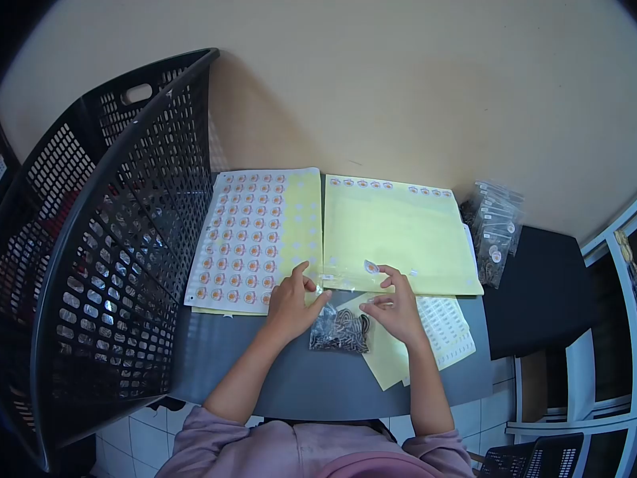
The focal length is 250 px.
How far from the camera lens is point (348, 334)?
362 mm

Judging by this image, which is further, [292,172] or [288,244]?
[292,172]

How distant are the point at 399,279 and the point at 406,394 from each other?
7.82 inches

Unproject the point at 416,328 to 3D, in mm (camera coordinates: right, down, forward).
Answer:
(134, 124, 304)

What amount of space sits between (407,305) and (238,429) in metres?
0.31

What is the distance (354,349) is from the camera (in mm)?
355

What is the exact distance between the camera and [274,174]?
54.9 centimetres

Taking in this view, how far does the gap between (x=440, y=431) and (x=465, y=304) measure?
25.6 cm

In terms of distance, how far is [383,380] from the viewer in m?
0.34

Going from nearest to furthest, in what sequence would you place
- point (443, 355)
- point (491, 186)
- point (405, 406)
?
point (405, 406)
point (443, 355)
point (491, 186)

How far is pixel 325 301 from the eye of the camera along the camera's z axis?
0.37 m

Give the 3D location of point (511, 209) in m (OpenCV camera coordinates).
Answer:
(0.498, -0.084, 0.490)

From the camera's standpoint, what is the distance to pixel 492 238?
19.70 inches

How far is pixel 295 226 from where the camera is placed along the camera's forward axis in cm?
48.0

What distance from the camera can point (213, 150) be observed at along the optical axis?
0.50m

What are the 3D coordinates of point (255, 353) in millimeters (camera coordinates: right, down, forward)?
(-88, 154, 299)

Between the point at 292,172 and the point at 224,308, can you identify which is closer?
the point at 224,308

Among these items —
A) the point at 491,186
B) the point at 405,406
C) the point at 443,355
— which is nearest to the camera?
the point at 405,406

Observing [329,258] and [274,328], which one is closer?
[274,328]

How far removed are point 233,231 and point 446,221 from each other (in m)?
0.46

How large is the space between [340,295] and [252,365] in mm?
189

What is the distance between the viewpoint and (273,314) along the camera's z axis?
33.9cm

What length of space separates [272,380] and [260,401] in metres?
0.04
